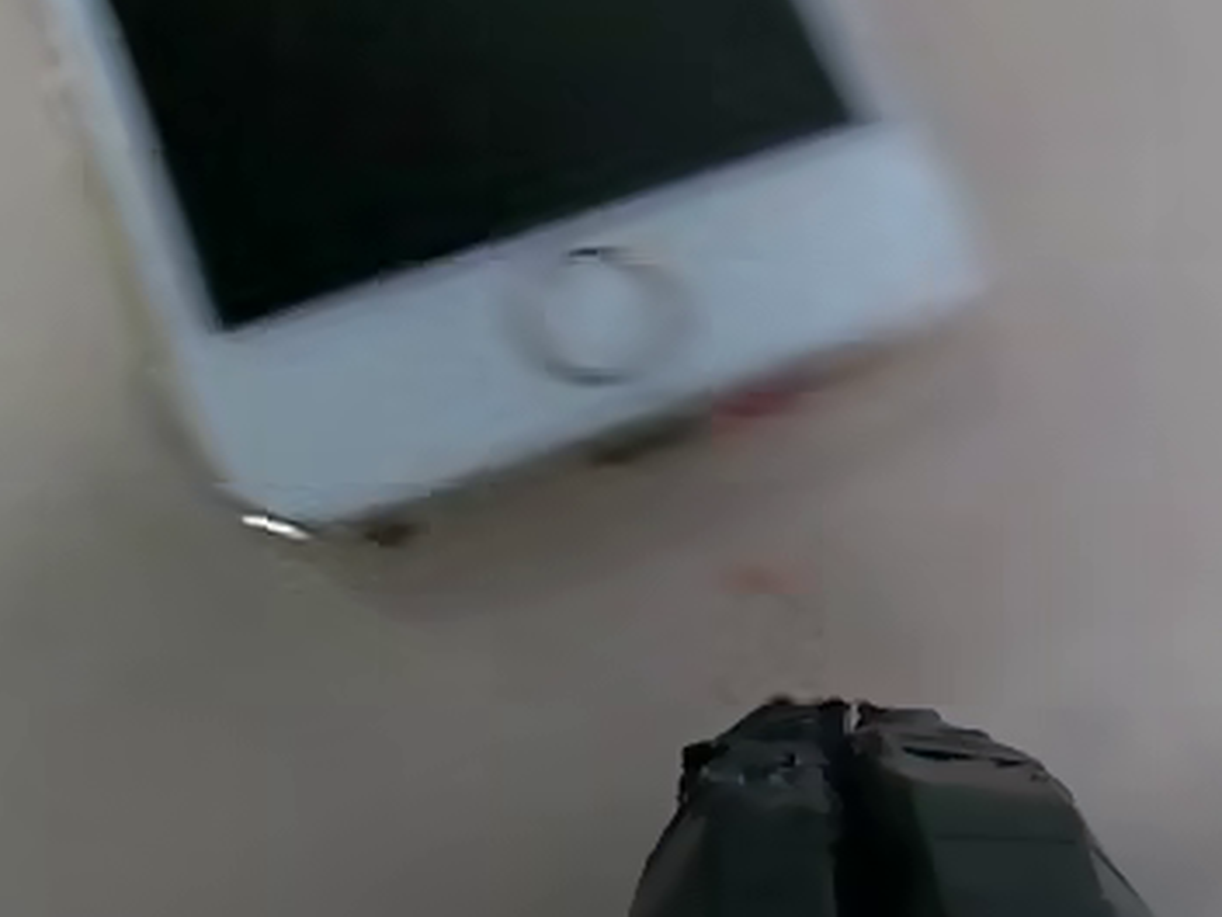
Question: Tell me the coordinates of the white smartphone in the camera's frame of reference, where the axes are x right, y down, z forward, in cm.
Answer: (-1.5, -3.0, 10.6)

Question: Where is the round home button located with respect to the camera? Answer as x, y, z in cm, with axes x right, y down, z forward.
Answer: (-0.7, -2.6, 10.6)

